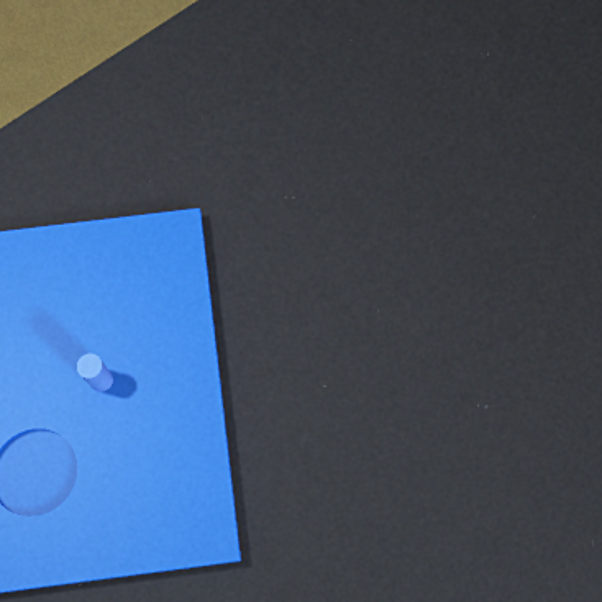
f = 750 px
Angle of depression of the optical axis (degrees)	70 deg
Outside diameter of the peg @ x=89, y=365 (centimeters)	1.4 centimeters
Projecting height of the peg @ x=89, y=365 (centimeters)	3.2 centimeters
